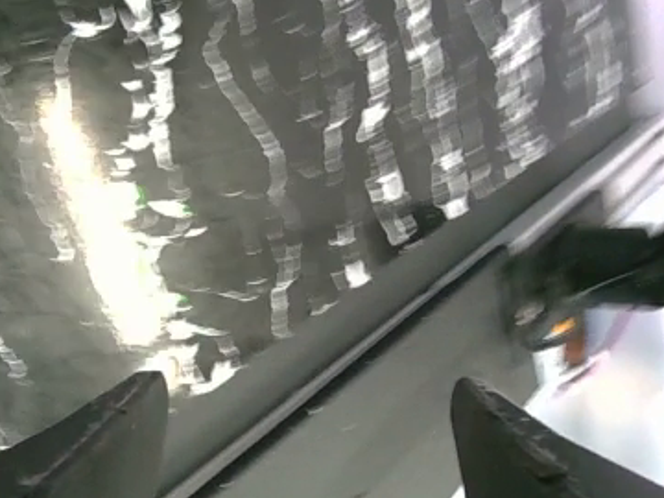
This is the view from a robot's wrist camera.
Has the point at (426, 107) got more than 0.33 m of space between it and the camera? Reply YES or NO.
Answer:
YES
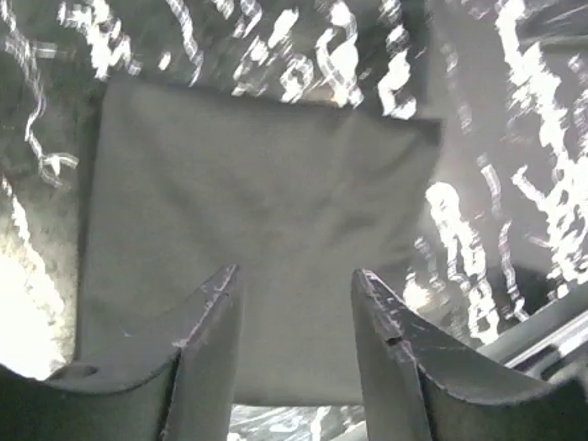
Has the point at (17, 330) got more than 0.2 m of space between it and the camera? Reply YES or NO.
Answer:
YES
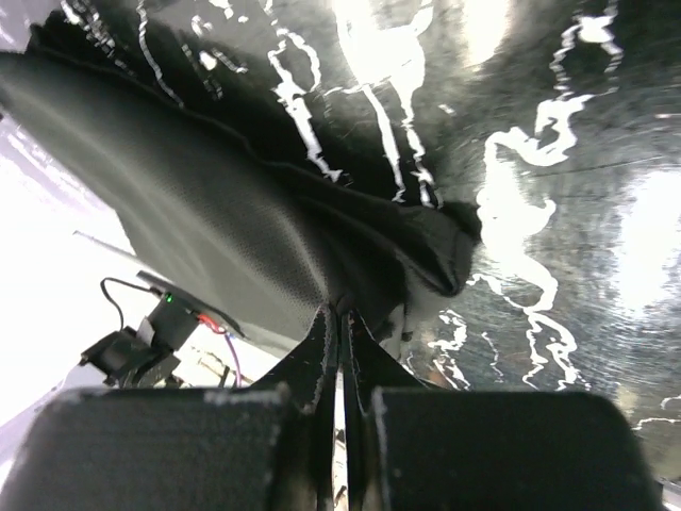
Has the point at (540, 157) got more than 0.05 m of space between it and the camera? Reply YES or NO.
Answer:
YES
